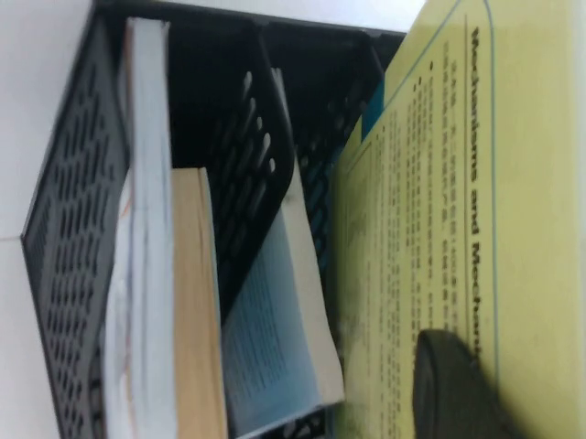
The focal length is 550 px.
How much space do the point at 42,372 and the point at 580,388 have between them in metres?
0.45

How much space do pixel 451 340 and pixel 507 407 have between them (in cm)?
1.6

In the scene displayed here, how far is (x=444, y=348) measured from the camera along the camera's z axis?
98 millimetres

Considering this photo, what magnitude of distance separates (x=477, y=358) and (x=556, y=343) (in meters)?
0.03

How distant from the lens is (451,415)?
2.99 inches

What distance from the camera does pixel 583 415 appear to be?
72mm

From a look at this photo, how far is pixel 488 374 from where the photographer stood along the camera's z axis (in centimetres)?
9.6

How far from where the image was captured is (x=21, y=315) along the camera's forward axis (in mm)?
455

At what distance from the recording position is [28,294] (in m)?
0.46

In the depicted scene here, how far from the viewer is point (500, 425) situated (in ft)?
0.24

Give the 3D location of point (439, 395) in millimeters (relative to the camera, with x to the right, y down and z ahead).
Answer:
(22, 25, 82)

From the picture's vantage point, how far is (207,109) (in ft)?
1.02

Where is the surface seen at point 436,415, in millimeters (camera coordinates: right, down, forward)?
(20, 26, 76)

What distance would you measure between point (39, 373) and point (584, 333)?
451mm

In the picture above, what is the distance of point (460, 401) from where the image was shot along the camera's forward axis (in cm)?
8.0

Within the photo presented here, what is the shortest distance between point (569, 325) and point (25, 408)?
440 mm

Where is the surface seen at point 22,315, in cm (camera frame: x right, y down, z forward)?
(-21.8, 7.2, 45.6)
